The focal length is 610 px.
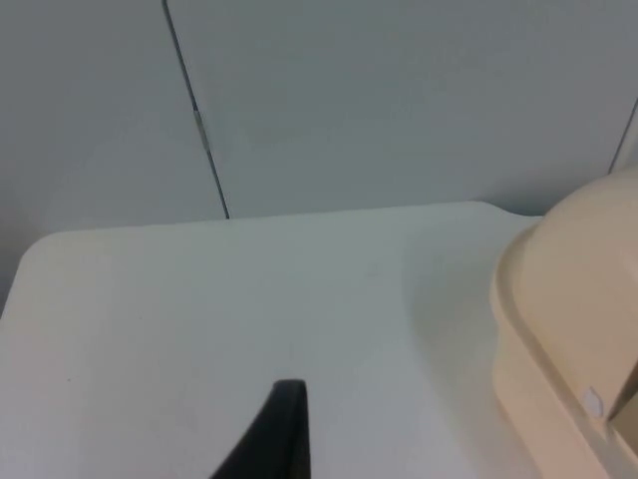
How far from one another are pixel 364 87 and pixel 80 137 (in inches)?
10.03

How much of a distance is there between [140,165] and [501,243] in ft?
1.183

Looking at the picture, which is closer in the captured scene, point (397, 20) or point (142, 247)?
point (397, 20)

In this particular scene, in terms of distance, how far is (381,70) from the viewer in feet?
1.665

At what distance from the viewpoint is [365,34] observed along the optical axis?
479 mm

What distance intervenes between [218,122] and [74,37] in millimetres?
131

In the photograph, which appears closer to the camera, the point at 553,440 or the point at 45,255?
the point at 553,440

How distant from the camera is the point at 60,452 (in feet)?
1.627

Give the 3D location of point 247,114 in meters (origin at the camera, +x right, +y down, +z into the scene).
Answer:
(-0.066, -0.119, 0.537)

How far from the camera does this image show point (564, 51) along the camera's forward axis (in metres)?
0.505

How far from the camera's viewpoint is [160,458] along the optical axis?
48.7 cm

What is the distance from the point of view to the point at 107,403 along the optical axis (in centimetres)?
52.3

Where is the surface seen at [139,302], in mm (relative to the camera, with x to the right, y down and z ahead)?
(-177, 51, 593)

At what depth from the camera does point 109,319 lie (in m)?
0.581

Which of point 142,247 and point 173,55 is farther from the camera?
point 142,247

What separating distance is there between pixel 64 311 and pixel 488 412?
400mm

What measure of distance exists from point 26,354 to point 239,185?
0.250 meters

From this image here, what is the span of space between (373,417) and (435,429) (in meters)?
0.050

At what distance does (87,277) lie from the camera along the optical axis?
618 millimetres

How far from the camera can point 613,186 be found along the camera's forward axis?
359 mm

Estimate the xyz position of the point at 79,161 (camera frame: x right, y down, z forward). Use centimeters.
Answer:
(-22.6, -8.3, 57.2)
